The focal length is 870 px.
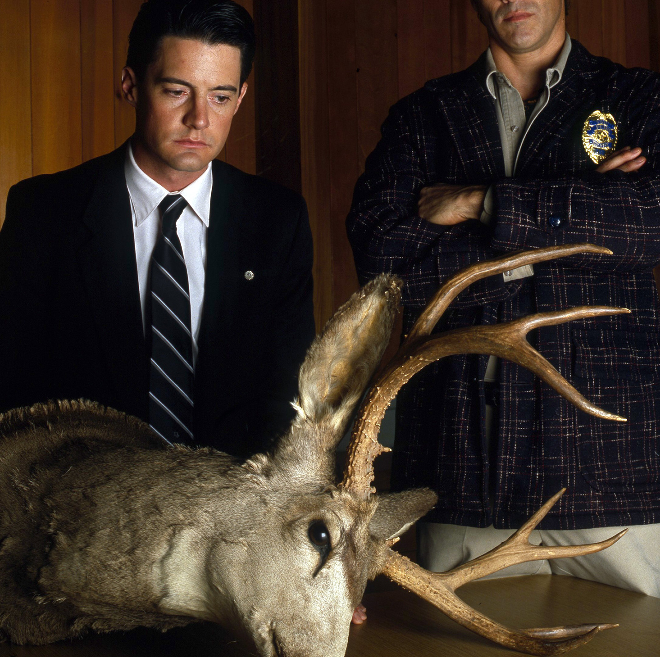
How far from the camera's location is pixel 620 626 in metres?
1.31

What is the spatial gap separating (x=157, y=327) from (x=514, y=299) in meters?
0.66

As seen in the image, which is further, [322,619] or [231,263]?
[231,263]

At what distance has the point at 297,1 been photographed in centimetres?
342

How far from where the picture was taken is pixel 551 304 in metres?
1.62

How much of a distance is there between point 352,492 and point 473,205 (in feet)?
2.32

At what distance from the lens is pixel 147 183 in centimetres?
155

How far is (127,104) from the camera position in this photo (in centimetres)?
322

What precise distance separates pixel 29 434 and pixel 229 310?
46 centimetres

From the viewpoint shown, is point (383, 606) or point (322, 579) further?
point (383, 606)

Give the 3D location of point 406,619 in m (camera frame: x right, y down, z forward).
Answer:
(0.12, 0.44, 1.35)

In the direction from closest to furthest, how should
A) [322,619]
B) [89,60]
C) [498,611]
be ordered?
[322,619]
[498,611]
[89,60]

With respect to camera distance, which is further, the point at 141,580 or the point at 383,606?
the point at 383,606

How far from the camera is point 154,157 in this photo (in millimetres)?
1503

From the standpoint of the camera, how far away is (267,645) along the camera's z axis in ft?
3.19

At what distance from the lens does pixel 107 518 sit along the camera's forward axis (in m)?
1.03

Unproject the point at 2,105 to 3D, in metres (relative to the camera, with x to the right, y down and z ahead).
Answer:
(-1.18, -0.80, 3.07)

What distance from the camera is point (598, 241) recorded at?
5.00ft

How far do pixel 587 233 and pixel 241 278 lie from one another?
2.02 ft

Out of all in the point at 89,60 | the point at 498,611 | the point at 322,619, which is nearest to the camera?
the point at 322,619

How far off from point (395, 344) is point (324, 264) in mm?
459

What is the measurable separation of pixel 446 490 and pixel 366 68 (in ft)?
7.75

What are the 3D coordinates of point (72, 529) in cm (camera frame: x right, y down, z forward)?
(-31, 24, 105)
